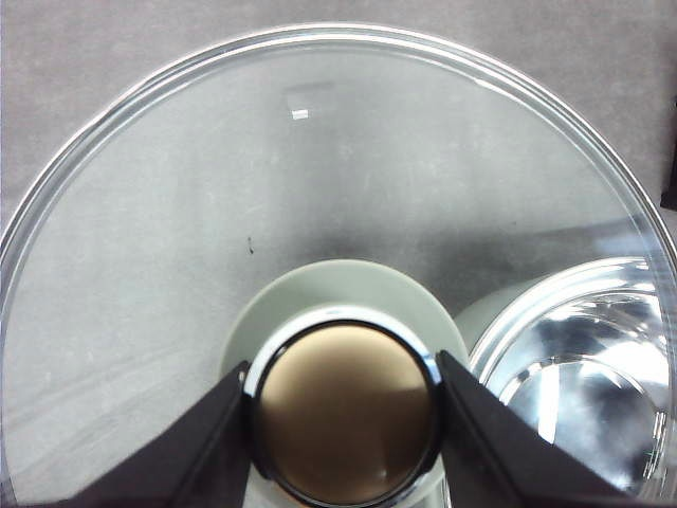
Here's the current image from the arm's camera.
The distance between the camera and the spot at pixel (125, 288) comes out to 41.0 cm.
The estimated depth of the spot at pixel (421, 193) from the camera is 43.7 cm.
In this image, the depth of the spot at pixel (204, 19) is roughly 47.9 cm.
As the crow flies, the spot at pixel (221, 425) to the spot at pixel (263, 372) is 1.6 cm.
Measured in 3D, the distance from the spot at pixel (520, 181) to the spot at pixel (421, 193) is 9.2 cm.
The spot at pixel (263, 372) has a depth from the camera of 10.5 cm.
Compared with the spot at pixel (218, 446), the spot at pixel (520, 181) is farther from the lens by 35.1 cm.
